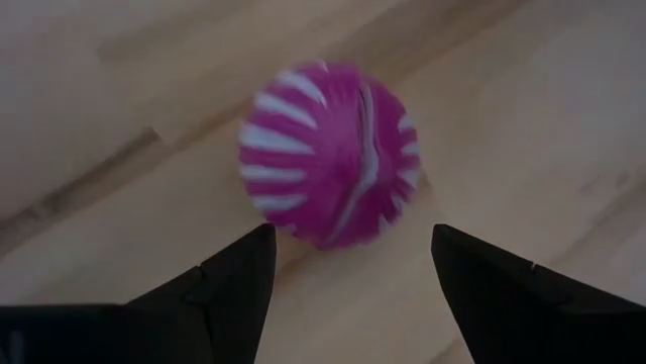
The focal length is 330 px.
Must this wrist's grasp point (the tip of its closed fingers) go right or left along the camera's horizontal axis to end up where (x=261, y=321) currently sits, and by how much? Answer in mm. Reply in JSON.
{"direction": "left", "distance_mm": 28}

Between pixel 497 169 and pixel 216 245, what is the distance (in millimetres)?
125

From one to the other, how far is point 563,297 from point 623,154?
157mm

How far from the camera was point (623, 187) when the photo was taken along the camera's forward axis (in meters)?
0.17

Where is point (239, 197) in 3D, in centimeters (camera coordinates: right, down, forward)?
(-3.2, 0.4, 12.1)

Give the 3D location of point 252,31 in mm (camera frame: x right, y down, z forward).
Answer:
(-26, -54, 115)

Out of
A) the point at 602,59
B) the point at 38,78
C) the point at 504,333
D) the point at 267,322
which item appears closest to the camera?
the point at 504,333

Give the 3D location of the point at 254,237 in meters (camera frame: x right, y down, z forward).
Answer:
(-0.020, 0.015, 0.094)

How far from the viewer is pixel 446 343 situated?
15.3cm

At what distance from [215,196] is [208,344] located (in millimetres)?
67

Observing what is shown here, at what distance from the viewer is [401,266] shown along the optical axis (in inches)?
5.57

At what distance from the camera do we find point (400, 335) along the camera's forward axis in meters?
0.15

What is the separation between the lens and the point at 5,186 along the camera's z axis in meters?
0.10

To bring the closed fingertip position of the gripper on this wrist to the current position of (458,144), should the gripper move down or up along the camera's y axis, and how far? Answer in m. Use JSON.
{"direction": "up", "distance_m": 0.037}

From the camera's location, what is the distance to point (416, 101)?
13.4cm

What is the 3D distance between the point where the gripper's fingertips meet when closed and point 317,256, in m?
0.03

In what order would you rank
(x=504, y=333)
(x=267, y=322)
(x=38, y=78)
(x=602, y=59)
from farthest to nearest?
(x=602, y=59)
(x=267, y=322)
(x=38, y=78)
(x=504, y=333)

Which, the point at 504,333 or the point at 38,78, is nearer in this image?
the point at 504,333

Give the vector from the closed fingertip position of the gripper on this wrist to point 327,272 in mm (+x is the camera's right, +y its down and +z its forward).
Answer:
(-9, 16, 24)

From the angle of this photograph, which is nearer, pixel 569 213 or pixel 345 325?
pixel 345 325

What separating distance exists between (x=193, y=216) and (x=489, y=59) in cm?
13.7

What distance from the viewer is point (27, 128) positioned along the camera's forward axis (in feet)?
0.33

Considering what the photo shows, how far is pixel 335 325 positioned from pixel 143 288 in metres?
0.08

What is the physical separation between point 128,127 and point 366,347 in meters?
0.13

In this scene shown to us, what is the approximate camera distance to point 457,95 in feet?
0.45

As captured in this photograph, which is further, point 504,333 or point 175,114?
point 175,114

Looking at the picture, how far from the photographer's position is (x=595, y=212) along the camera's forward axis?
0.17m
